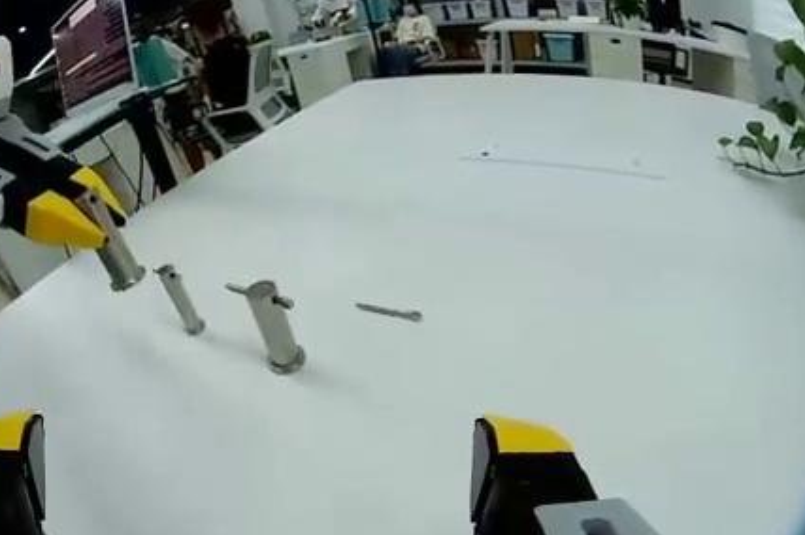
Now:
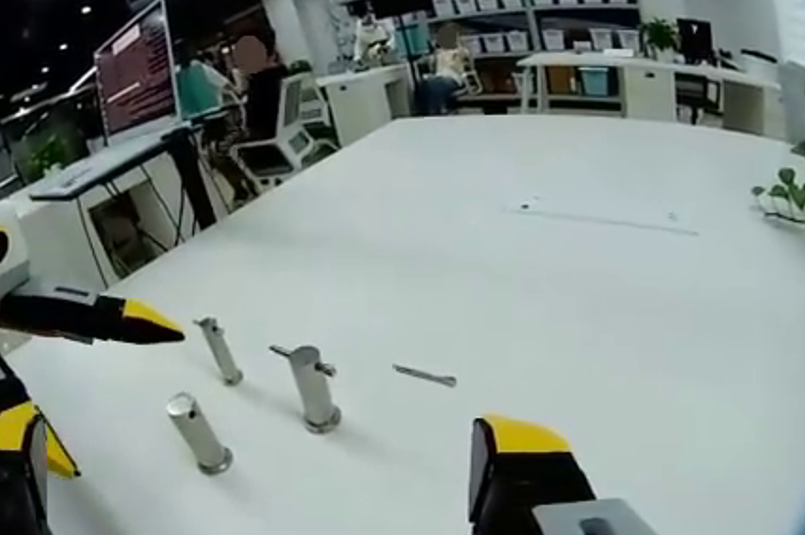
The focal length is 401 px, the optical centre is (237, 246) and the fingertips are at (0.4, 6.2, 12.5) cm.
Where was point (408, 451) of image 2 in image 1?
[374, 387]
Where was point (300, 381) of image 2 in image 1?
[260, 320]
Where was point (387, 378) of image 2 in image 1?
[350, 316]
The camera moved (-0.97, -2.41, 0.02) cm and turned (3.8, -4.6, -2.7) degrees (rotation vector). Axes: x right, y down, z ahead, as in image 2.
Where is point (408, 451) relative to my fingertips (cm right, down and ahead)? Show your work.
Same point in image 1: (374, 387)
Lens distortion: too large to triangulate
Depth ≈ 21.1 cm
Right of the camera ≈ 10.7 cm
Down from the camera ≈ 12.8 cm
Offset = (right, down, depth) - fingertips = (10.7, 12.8, 21.1) - (0.4, 6.2, 12.5) = (10.3, 6.6, 8.6) cm
Would the fingertips close on that exact spot? no
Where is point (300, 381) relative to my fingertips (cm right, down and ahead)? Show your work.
Same point in image 1: (260, 320)
Lens distortion: too large to triangulate
Depth ≈ 23.9 cm
Right of the camera ≈ 3.9 cm
Down from the camera ≈ 8.4 cm
Offset = (right, down, depth) - fingertips = (3.9, 8.4, 23.9) - (0.4, 6.2, 12.5) = (3.5, 2.2, 11.4) cm
Would the fingertips close on that exact spot? no
